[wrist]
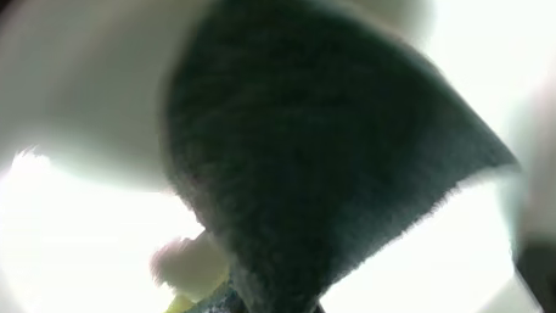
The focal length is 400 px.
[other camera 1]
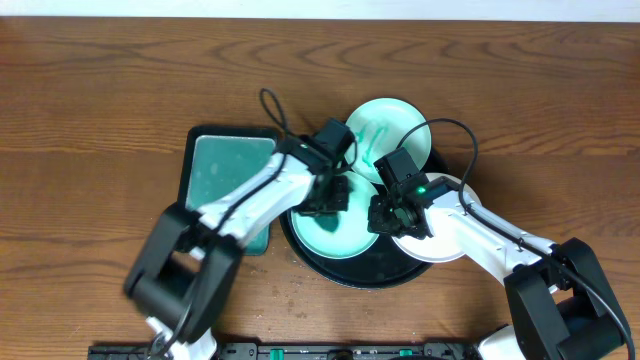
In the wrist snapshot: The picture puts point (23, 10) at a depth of nine centimetres.
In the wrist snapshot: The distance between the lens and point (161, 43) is ten centimetres.
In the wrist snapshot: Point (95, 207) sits eleven centimetres from the camera.
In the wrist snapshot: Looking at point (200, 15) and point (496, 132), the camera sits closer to point (200, 15).
